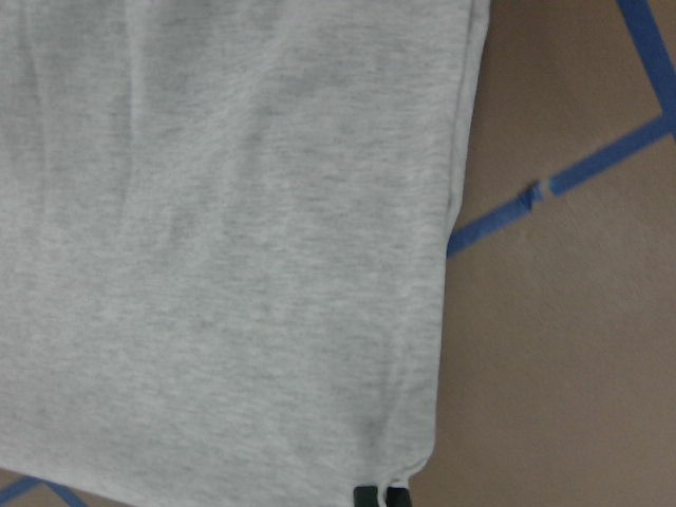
> Which lies at the greater depth: the point at <457, 445> or the point at <341, 381>? Use a full sentence.
Looking at the point at <457, 445> and the point at <341, 381>, the one further back is the point at <457, 445>.
> Find the distance between the point at <621, 100> and the camera. Give it in cm. Use a full sentence.
The range from the camera to the point at <621, 100> is 20.6 centimetres.
> I want to know how far the point at <36, 86> is from the camera. Give it in cm. Use a full sentence.
The point at <36, 86> is at a depth of 21.5 centimetres.
> From where this photo was taken, how far away is the point at <227, 156>, in cm? Use a full sentence.
By my estimate, the point at <227, 156> is 21.4 centimetres from the camera.
> depth from camera for the point at <124, 182>
Give it in cm. Use a full sentence.
The distance between the lens and the point at <124, 182> is 22.8 centimetres.
